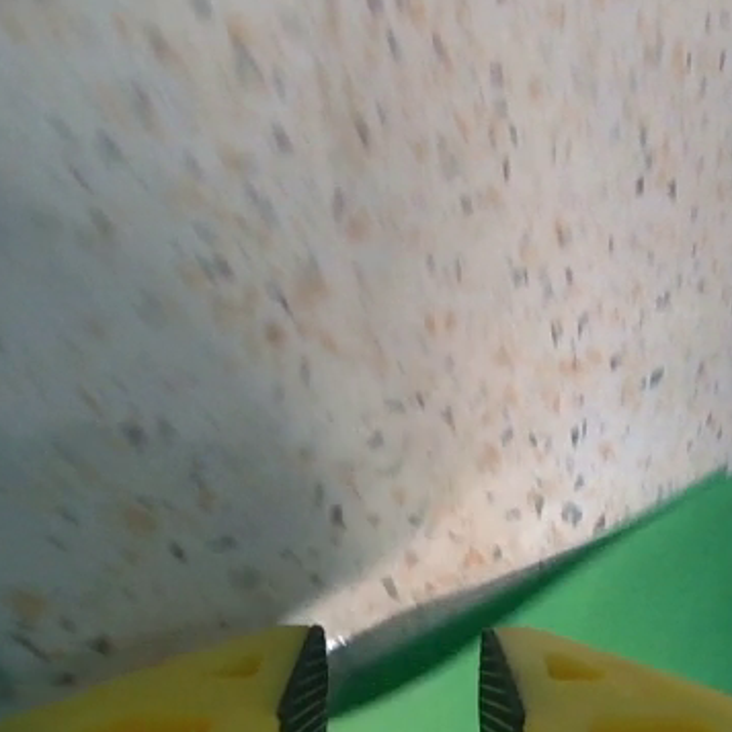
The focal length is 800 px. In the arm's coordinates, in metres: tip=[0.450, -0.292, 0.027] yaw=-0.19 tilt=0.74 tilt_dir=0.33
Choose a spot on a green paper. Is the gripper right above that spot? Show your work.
Green paper: at (648, 593)
Spot straight below the gripper: (343, 627)
Gap right in the picture ≈ 0.063 m
Gap up in the picture ≈ -0.011 m (as if seen from straight overhead; perspective puts the point's pixel above the landing spot)
Picture right, in the arm's axes = (cos(yaw), sin(yaw)) = (cos(-0.19), sin(-0.19)) = (0.982, -0.189)
Picture up, in the arm's axes = (-sin(yaw), cos(yaw)) = (0.189, 0.982)
Move = gap right × picture right + gap up × picture up = 0.063 × (0.982, -0.189) + (-0.011) × (0.189, 0.982) = (0.060, -0.023) m
New position = tip + move = (0.450, -0.292) + (0.060, -0.023) = (0.510, -0.315) m
Distance to move = √(0.060² + (-0.023)²) = 0.064 m
Lined up (within 0.02 m)? 0.064 ≥ 0.02, so no
